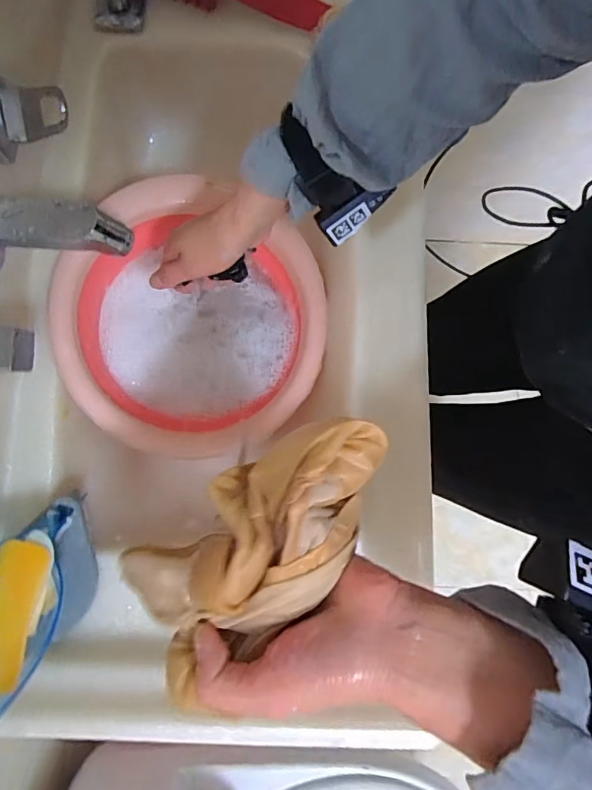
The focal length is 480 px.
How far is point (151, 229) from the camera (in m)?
0.458
